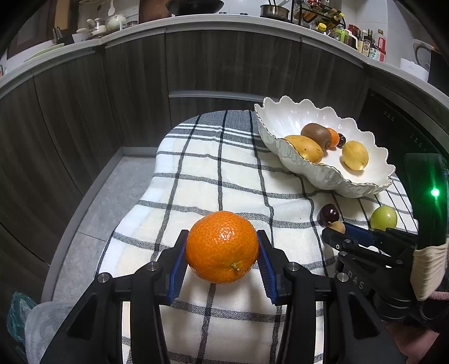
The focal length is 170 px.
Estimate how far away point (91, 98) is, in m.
0.57
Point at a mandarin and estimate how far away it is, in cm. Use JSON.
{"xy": [222, 247], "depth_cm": 8.3}
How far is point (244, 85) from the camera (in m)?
0.67
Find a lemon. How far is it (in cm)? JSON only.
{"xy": [354, 154], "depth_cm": 23.6}
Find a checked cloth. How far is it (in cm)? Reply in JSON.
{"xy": [214, 162], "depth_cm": 26.0}
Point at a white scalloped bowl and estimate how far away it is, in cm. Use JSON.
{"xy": [284, 118], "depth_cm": 33.2}
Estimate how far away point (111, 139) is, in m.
0.84
